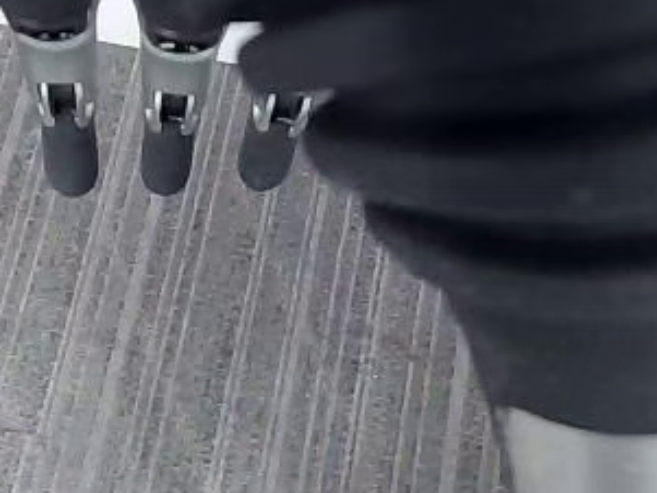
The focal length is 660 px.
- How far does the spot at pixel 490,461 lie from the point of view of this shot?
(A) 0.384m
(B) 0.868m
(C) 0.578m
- C
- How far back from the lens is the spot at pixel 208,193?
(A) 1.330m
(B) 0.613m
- B
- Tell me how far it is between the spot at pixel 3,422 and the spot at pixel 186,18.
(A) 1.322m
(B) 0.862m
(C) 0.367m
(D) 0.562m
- D
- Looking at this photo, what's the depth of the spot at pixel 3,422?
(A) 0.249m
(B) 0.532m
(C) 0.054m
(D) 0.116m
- B
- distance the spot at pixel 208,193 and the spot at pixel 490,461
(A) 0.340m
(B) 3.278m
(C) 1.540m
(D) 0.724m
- A
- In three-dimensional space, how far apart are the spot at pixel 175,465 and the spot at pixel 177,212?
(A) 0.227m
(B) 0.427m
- A
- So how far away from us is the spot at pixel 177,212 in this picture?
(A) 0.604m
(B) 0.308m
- A
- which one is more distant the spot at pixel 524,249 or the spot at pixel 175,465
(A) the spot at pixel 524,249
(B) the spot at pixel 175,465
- B
